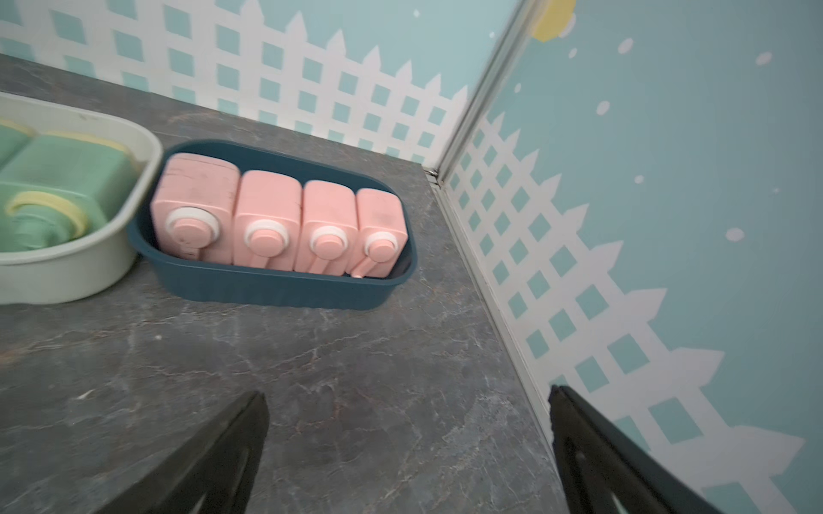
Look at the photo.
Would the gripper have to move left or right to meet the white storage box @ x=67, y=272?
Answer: Left
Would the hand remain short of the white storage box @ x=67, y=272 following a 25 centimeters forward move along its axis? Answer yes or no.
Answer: No
